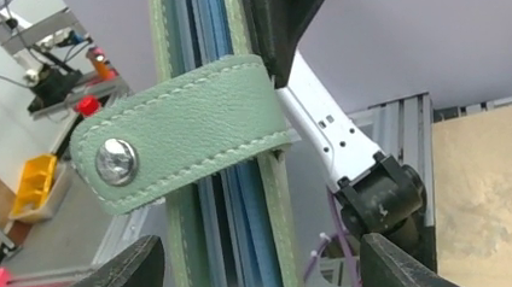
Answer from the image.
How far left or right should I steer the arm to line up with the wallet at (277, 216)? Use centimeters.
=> right: 0.4 centimetres
